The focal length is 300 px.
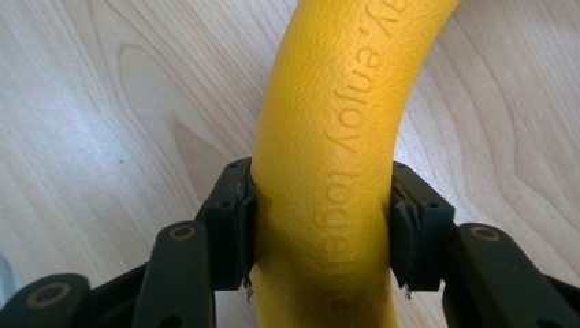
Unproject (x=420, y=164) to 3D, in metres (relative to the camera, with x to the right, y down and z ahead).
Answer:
(0.061, 0.000, 0.137)

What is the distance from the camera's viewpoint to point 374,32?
66 millimetres

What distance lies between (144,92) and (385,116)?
0.11 metres

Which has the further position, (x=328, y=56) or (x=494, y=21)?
(x=494, y=21)

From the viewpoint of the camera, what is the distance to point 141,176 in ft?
0.44

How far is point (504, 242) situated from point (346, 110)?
0.04 metres

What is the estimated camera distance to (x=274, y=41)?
131 millimetres

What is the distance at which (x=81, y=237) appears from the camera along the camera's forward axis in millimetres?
136

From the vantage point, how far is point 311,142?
70 mm

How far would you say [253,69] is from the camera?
13.1cm

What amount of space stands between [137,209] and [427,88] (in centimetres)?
14.3

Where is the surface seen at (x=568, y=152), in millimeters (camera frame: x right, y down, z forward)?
(130, -6, 137)

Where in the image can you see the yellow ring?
(335, 137)

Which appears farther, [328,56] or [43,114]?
[43,114]

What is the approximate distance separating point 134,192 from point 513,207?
177 millimetres

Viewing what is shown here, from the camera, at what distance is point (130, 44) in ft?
0.43

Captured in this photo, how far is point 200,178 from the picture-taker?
135 millimetres
